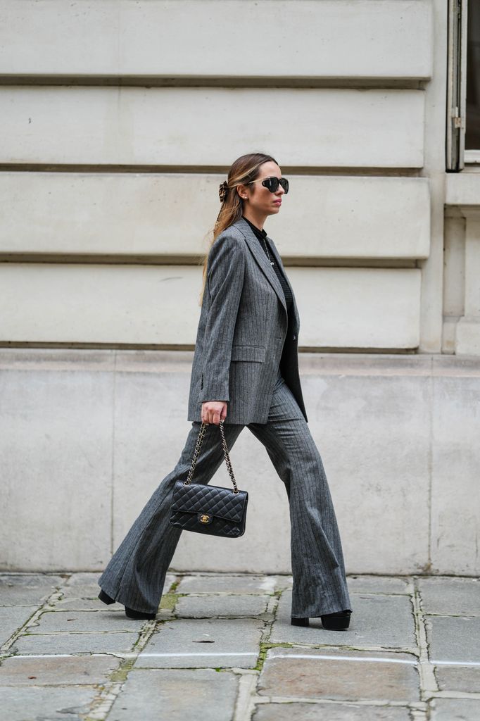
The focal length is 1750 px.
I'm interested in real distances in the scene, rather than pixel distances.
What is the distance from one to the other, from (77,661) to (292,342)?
5.64 ft

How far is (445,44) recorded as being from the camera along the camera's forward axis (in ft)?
29.5

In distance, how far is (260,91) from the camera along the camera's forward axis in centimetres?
896

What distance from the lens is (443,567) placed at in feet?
29.0

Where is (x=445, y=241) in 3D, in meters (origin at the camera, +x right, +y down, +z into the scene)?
(1.08, -0.63, 9.15)

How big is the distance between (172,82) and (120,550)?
2.82m

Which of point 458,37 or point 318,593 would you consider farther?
point 458,37

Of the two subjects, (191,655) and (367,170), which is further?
(367,170)

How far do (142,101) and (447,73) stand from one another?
5.21ft

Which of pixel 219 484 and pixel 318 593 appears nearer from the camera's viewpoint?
pixel 318 593

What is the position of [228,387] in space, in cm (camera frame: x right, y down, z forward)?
(-5, 11, 691)

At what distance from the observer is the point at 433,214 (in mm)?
9035

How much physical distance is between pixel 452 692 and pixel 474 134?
13.8ft

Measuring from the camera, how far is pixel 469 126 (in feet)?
30.4

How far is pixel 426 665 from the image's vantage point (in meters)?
6.29

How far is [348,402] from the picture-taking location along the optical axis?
882 cm

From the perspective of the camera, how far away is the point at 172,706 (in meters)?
5.56

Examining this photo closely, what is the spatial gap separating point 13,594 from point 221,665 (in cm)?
232

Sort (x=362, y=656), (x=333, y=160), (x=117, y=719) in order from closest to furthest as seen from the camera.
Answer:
(x=117, y=719) < (x=362, y=656) < (x=333, y=160)

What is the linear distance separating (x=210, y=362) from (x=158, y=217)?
2.27 metres

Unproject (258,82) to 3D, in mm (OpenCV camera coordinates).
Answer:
(96, -1427, 8969)

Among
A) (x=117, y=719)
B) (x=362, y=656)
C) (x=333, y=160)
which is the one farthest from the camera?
(x=333, y=160)

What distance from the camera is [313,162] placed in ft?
29.4
